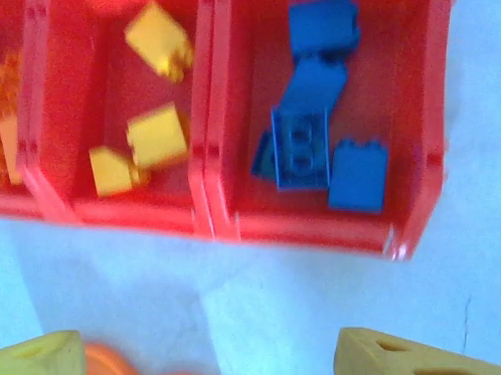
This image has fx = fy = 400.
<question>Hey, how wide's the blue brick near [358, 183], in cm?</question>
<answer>3.0</answer>
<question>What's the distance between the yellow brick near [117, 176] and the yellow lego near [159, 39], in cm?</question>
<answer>10.2</answer>
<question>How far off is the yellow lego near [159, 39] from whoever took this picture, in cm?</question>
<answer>27.8</answer>
